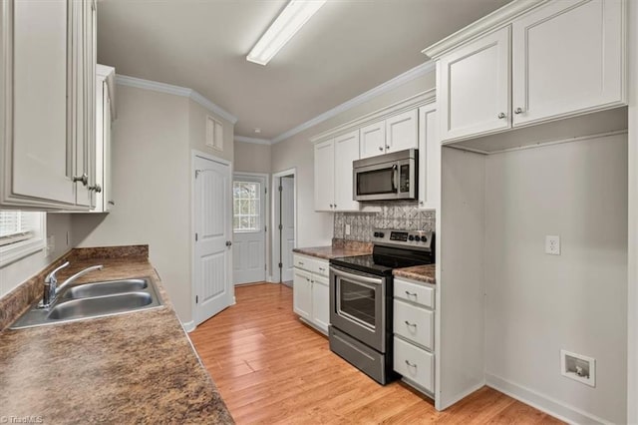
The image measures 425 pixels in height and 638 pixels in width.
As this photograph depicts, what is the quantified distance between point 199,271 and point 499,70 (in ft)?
11.4

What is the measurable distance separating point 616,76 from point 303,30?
1.88 metres

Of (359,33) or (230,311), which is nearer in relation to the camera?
(359,33)

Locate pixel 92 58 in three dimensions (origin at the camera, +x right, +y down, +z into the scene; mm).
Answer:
(-830, -564, 1147)

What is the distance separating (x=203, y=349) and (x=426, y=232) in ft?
7.78

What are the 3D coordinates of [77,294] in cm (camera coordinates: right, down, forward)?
(-143, 49, 185)

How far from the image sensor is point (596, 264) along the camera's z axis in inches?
73.0

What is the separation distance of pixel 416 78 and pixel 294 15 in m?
1.40

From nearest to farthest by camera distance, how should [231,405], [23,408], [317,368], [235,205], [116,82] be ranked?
[23,408]
[231,405]
[317,368]
[116,82]
[235,205]

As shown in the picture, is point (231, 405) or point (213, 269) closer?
point (231, 405)

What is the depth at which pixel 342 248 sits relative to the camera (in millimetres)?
3809

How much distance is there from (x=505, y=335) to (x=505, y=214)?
2.90 ft

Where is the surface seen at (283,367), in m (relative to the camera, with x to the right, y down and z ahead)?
(-0.30, 1.33, 2.68)

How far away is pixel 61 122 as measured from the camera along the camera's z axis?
0.71 meters

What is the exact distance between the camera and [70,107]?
31.0 inches

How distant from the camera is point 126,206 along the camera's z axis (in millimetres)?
3232

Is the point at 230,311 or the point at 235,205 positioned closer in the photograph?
the point at 230,311

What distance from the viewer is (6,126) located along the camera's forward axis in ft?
1.52

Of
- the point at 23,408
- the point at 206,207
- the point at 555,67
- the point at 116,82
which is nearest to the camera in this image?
the point at 23,408

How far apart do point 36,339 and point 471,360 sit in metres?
2.51

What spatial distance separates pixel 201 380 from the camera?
2.67 feet

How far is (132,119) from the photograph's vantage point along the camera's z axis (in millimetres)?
3258

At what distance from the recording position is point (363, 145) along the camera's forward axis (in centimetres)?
314
